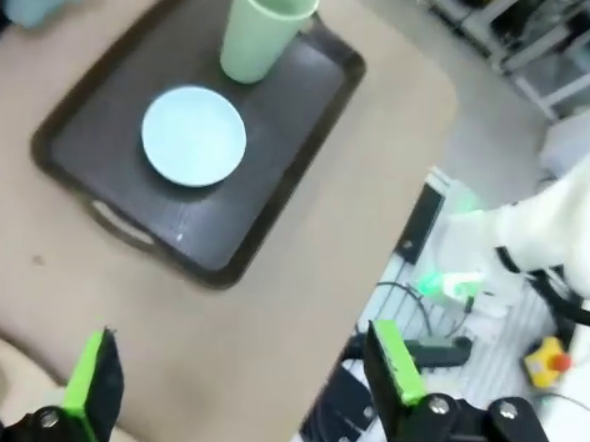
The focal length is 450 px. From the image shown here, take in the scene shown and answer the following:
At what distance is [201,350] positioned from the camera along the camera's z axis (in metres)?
0.489

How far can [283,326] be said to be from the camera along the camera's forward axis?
527 mm

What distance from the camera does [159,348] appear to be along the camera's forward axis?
47.4 cm

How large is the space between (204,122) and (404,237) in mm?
433

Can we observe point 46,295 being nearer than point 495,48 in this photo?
Yes

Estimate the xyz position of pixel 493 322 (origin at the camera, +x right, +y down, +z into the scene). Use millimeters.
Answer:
(378, 194, 796)

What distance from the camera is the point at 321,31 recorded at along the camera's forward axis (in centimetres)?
61.5

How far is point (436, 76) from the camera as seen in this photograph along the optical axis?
70.4cm

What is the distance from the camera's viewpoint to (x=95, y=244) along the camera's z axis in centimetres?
47.2

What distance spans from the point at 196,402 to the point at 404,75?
1.825 feet

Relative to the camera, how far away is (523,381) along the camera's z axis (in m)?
0.816

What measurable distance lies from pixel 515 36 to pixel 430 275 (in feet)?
5.794

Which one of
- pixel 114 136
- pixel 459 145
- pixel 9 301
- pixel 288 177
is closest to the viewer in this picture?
pixel 9 301

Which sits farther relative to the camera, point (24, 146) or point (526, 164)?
point (526, 164)

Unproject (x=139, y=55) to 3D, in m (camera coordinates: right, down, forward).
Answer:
(-0.198, -0.211, 0.530)

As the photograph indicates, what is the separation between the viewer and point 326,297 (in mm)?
554

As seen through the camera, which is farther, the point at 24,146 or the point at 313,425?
the point at 313,425

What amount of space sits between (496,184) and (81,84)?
1.878 metres

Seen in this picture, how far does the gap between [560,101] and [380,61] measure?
6.876 feet

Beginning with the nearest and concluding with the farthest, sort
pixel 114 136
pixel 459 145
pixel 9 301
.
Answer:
pixel 9 301 < pixel 114 136 < pixel 459 145

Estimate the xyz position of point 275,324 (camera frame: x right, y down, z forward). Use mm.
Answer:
(-22, 122, 525)

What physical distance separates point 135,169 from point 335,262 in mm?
269

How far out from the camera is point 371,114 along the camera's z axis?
25.06 inches
